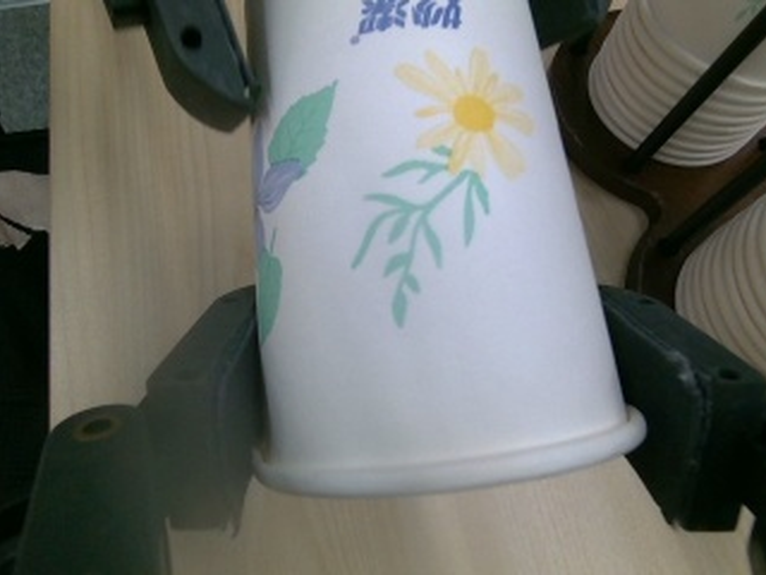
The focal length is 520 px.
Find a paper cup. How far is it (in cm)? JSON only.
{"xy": [441, 386], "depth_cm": 5.3}
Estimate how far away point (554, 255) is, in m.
0.061
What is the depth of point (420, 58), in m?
0.062
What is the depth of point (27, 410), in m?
0.231
